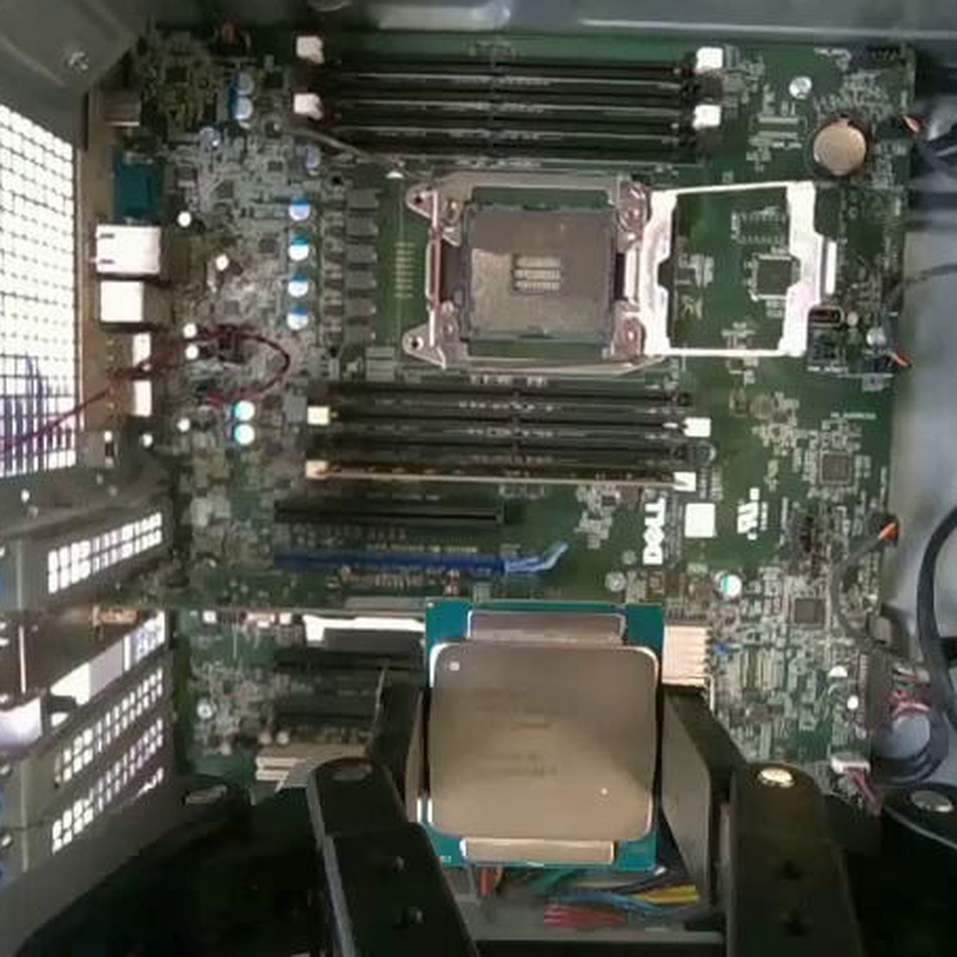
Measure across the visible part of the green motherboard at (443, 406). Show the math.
Physical size ≈ 29.0 cm
Edges: (159, 402), (888, 414)
Size in pixels = √((888 − 159)² + (414 − 402)²) = 729 px
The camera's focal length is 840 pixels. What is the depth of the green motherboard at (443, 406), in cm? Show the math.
Depth = focal length × physical size ÷ size in pixels = 840 × 29.0 ÷ 729 = 33.4 cm
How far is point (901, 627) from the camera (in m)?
0.353
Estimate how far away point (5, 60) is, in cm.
23.5
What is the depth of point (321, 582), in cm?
29.7
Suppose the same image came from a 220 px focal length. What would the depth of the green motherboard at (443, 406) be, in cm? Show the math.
Depth = focal length × physical size ÷ size in pixels = 220 × 29.0 ÷ 729 = 8.8 cm
